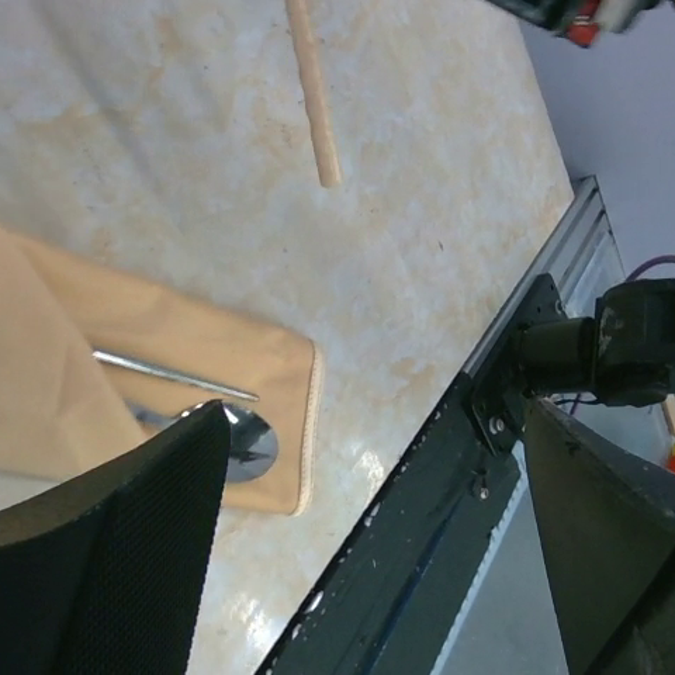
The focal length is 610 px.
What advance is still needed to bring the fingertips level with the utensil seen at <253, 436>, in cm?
About 6.1 cm
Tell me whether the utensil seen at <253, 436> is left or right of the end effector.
Left
